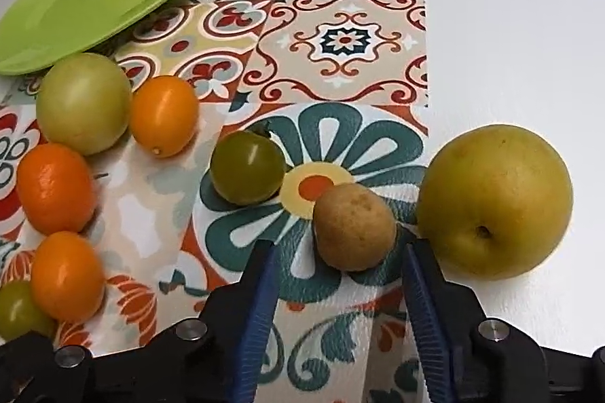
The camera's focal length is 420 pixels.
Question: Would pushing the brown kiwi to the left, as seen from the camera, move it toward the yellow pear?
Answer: no

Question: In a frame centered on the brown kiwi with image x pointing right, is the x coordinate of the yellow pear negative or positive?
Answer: positive

